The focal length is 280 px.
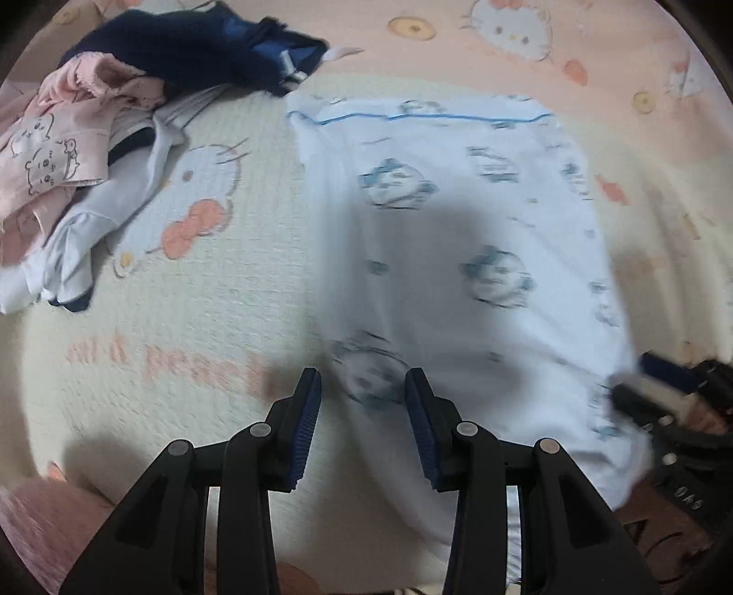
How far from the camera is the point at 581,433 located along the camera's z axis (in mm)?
109

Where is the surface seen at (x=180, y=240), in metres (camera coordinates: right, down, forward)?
(-0.109, -0.038, 0.141)

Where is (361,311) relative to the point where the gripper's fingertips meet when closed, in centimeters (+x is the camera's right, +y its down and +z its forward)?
(0.0, -3.1, 0.1)

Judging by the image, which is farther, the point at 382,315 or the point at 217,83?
the point at 217,83

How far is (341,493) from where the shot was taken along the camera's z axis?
10.7 centimetres

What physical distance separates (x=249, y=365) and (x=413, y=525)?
0.110 m

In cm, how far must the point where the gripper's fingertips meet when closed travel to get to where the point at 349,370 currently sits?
1.1

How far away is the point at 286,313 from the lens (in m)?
0.131

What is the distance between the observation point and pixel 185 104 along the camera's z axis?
0.171 meters

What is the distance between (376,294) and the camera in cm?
13.4

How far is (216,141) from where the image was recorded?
16.6cm

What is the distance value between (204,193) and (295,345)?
11.7 cm

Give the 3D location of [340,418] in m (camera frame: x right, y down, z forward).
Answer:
(-0.010, 0.051, 0.118)

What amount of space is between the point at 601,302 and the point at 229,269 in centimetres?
23.0

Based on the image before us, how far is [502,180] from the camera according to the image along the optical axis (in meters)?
0.163

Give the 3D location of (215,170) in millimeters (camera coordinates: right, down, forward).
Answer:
(-99, -90, 157)

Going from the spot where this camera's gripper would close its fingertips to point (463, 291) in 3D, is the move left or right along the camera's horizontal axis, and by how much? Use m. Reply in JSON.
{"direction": "right", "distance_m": 0.050}

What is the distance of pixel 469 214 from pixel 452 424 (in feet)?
0.395

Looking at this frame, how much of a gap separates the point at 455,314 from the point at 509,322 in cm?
2.9

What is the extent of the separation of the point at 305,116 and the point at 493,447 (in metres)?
0.226

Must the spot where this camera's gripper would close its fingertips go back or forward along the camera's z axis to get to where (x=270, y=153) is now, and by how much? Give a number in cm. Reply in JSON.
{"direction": "forward", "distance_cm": 3.2}

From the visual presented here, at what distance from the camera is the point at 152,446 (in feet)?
0.348

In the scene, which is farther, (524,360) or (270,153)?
(270,153)

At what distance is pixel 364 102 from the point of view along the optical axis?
18.2 centimetres
